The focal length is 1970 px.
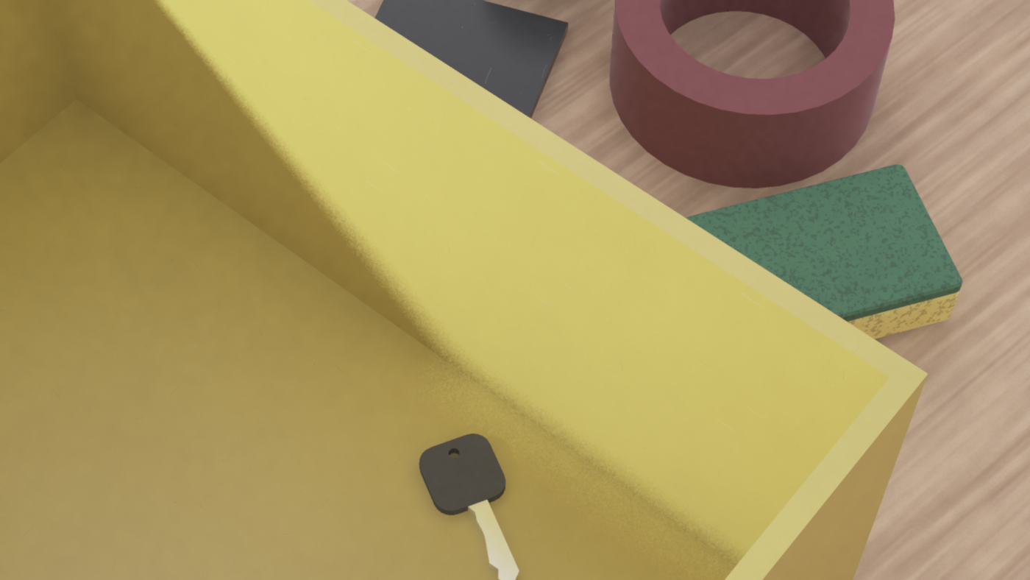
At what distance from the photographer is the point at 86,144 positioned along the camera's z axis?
79.8 centimetres

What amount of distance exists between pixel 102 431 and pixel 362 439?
96mm

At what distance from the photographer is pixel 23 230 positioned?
2.543ft

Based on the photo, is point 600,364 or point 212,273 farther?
point 212,273

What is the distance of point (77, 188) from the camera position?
78.6 cm

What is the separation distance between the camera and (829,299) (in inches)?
28.86

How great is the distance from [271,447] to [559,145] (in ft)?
0.643

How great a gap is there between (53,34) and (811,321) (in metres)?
0.360

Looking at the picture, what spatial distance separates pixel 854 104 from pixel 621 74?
94 mm

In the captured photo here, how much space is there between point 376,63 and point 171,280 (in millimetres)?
181

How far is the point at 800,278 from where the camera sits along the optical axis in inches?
29.06

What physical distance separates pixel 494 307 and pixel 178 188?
170 mm

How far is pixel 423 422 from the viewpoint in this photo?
730mm

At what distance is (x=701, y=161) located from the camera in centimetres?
78.5

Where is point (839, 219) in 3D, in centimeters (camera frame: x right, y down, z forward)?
(12.4, -2.7, 75.3)

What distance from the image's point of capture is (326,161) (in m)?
0.694

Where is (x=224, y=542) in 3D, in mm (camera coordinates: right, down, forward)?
(-104, 90, 703)

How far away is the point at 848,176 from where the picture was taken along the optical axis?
2.510 feet

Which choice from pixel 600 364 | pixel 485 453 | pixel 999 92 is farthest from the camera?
pixel 999 92

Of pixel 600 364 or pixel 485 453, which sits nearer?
pixel 600 364

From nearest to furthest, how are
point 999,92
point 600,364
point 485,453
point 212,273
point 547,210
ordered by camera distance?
point 547,210, point 600,364, point 485,453, point 212,273, point 999,92

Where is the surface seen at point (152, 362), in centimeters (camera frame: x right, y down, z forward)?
(-13.7, 2.7, 74.3)

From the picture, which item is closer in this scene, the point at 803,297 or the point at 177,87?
the point at 803,297
